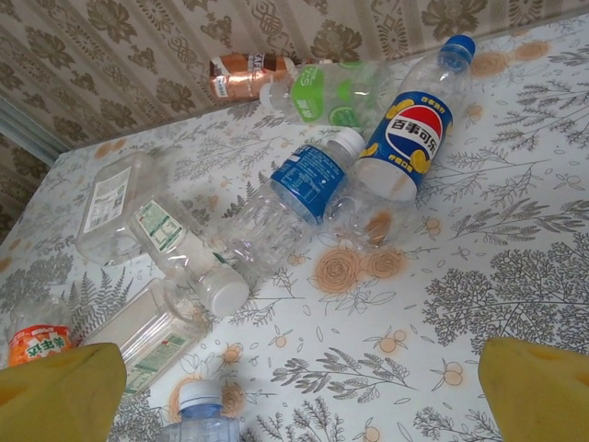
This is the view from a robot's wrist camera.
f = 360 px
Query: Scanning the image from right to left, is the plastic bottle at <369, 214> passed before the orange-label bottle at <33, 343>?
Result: yes
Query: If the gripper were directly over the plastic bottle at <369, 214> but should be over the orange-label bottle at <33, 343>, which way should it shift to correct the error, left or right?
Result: left
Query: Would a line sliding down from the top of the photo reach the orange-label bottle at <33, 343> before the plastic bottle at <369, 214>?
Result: no
